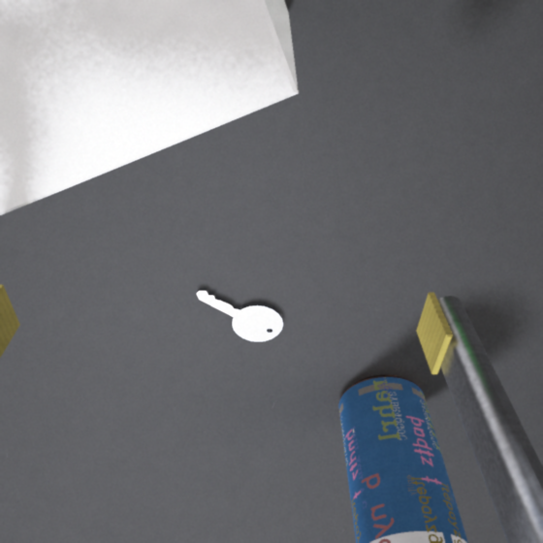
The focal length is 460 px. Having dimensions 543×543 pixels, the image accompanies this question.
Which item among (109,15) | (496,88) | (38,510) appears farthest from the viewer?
(38,510)

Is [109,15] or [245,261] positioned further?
[245,261]

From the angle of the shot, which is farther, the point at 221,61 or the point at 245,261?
the point at 245,261

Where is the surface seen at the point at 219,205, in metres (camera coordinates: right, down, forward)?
(-0.023, -0.030, 0.205)

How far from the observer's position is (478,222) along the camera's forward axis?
8.28 inches

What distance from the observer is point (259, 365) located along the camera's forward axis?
275mm

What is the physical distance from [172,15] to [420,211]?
151mm

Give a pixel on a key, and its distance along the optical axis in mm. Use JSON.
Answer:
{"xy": [247, 316], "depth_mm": 244}

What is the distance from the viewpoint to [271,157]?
191 mm

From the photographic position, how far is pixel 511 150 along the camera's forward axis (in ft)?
0.62

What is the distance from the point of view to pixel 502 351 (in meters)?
0.27

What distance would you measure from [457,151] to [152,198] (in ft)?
0.43

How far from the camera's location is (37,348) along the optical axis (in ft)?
0.87

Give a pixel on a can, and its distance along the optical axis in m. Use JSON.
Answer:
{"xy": [396, 465], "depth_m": 0.232}

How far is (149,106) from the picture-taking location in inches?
3.67

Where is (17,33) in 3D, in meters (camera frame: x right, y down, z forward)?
(-0.047, -0.044, 0.085)

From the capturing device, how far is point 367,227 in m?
0.21

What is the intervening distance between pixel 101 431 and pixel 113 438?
0.01 meters

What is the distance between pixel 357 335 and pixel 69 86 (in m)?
0.20
